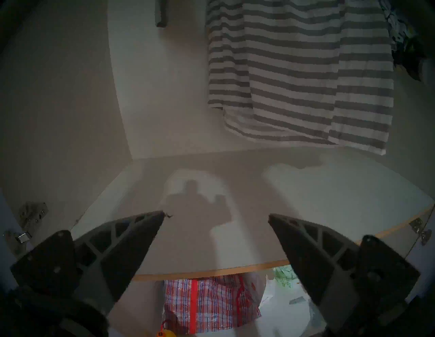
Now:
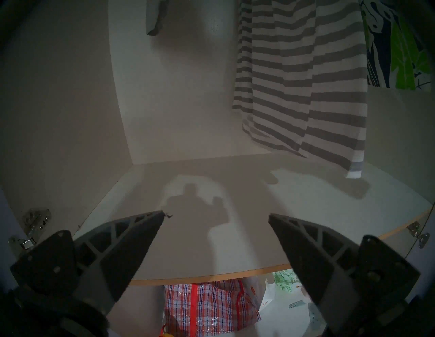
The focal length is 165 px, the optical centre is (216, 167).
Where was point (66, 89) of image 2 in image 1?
[64, 81]
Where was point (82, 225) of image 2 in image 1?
[80, 219]
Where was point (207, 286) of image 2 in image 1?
[207, 282]
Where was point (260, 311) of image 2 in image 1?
[260, 307]
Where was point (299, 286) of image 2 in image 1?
[299, 283]
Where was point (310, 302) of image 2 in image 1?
[310, 300]
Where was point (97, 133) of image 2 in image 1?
[95, 127]
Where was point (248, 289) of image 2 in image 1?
[248, 285]
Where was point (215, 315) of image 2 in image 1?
[215, 311]
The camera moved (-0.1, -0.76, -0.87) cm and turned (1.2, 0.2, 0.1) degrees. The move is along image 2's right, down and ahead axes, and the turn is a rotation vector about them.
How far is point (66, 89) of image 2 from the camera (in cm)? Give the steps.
Match in image 1: (64, 81)
Lens distortion: too large to triangulate
Depth by eye ≈ 31.0 cm
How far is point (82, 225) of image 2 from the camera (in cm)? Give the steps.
Match in image 1: (80, 219)
Lens distortion: too large to triangulate
Depth by eye ≈ 34.6 cm
